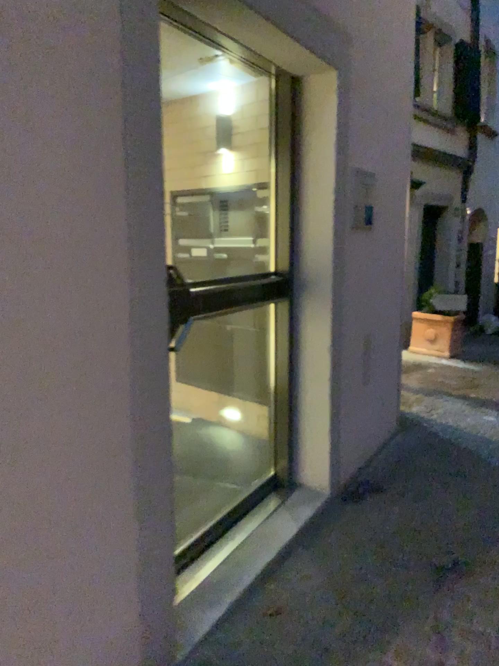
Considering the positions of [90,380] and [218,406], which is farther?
[218,406]

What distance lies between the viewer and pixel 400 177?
10.5 ft

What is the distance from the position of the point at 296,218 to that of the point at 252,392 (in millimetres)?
960

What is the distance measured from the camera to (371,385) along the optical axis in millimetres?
3318

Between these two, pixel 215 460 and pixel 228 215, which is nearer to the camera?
pixel 215 460

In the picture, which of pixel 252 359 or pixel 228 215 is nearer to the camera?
pixel 252 359

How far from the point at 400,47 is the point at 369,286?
1.35 metres

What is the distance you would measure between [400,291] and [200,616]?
2.49 metres

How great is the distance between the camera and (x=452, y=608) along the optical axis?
2.09m

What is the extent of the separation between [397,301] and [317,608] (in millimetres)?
2163

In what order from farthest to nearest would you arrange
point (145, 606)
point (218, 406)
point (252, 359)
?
point (218, 406)
point (252, 359)
point (145, 606)

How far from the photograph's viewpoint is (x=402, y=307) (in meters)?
3.95

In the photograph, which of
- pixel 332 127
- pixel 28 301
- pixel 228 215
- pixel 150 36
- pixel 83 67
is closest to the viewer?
pixel 28 301

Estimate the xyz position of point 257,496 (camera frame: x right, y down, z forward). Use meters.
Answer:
(0.04, 0.84, 2.75)

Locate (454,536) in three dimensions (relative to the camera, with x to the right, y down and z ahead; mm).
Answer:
(962, 979, 2613)

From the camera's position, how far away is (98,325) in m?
1.32

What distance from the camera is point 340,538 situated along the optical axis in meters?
2.55

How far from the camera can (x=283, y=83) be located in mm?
2613

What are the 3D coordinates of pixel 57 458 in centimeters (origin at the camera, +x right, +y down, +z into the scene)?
(-42, 29, 123)

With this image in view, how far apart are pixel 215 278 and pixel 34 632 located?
1490 mm

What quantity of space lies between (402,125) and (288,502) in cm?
216

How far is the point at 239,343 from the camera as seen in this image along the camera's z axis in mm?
3033

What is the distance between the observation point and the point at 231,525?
251cm
